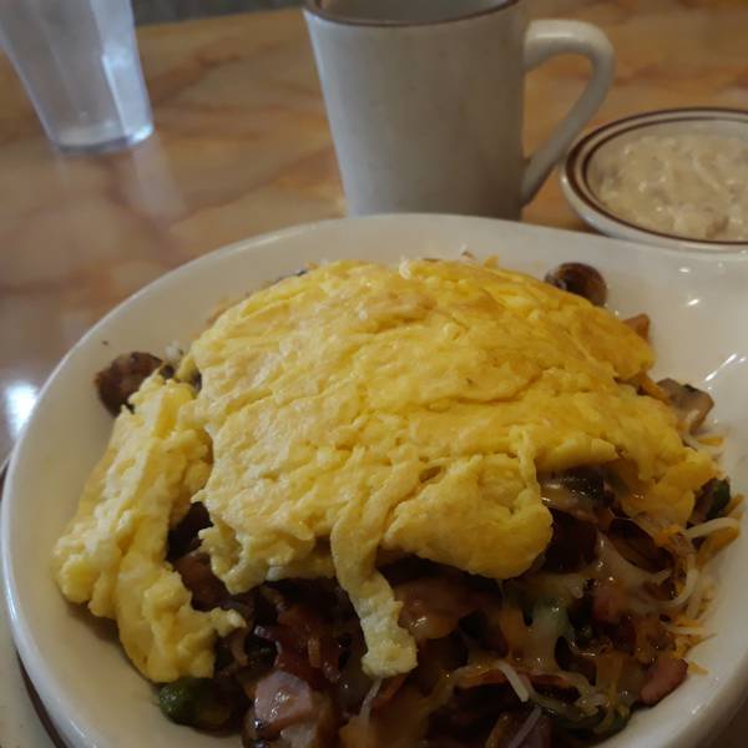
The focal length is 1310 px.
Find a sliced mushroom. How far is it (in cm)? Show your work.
Position in the image: (579, 281)
Opposite edges: (551, 271), (605, 292)
Size in pixels = sqrt((605 - 551)**2 + (292 - 271)**2) = 58 px
Actual size ~ 1.9 cm
Distance = focal length * actual size / size in pixels = 1310 * 1.9 / 58 = 42.9 cm
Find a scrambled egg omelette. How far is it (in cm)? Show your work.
Position in the image: (364, 449)
Opposite edges: (55, 549), (648, 359)
Size in pixels = sqrt((648 - 55)**2 + (549 - 359)**2) = 623 px
Actual size ~ 16.7 cm
Distance = focal length * actual size / size in pixels = 1310 * 16.7 / 623 = 35.1 cm
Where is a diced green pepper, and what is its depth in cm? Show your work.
Position in the image: (195, 703)
Opposite edges: (160, 693), (231, 712)
Size in pixels = sqrt((231 - 160)**2 + (712 - 693)**2) = 73 px
Actual size ~ 1.9 cm
Distance = focal length * actual size / size in pixels = 1310 * 1.9 / 73 = 34.1 cm
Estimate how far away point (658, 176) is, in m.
0.509
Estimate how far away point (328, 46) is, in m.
0.451
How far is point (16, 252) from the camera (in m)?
0.539
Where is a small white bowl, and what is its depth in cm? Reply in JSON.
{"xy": [728, 124], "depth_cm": 53.2}
